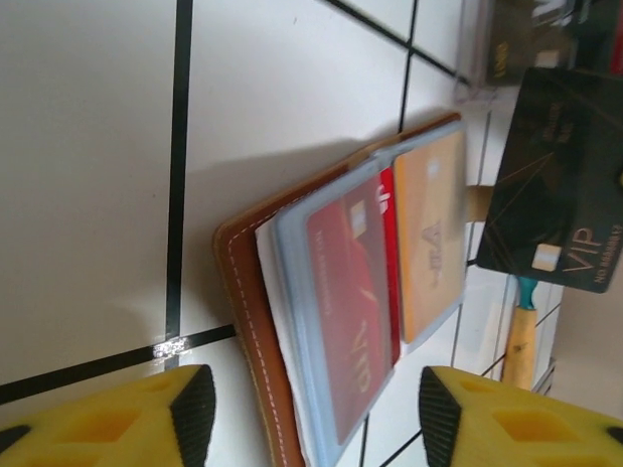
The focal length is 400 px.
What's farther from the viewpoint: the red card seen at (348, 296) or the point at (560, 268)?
the point at (560, 268)

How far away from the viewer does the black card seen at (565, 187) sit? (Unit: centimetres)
about 16.4 cm

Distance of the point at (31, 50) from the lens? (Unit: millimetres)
about 70 mm

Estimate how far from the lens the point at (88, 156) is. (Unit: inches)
about 3.1 in

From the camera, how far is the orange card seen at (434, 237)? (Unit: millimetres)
about 177 mm

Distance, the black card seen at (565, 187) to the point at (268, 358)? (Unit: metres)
about 0.141 m

